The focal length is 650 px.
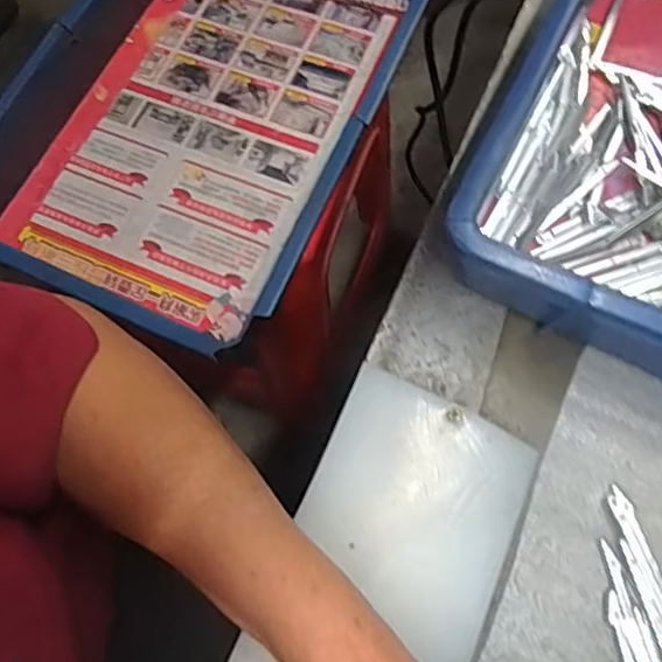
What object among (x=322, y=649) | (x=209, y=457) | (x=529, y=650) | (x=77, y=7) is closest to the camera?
(x=322, y=649)

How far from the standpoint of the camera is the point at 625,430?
0.348 m

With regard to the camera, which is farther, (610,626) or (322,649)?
(610,626)

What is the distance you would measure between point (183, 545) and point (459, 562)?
0.129 metres

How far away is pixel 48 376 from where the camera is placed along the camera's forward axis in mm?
262

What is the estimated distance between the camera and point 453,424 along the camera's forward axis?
347 mm

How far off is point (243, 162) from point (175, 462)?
1.172 ft

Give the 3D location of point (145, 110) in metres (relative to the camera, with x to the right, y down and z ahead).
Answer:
(-0.176, -0.209, 0.576)

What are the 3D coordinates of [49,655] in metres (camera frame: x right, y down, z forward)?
(-0.119, 0.132, 0.286)

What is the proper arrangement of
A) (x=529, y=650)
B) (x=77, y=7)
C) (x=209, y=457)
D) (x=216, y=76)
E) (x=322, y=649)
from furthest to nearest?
(x=216, y=76) → (x=77, y=7) → (x=529, y=650) → (x=209, y=457) → (x=322, y=649)

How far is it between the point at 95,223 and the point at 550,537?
0.417m

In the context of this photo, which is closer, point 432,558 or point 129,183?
point 432,558

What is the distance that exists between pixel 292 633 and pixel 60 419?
120 mm

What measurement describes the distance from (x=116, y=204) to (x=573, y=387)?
0.393 meters

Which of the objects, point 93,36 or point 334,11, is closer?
point 93,36

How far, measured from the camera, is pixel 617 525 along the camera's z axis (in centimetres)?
33.5

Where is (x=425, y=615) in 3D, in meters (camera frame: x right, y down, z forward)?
(0.039, 0.122, 0.319)

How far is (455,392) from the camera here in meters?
0.353

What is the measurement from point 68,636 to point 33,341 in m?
0.138

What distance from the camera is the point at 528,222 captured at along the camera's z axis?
366 mm

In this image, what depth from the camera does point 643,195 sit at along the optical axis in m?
0.374

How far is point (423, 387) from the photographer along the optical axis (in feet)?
1.154

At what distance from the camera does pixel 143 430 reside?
11.04 inches
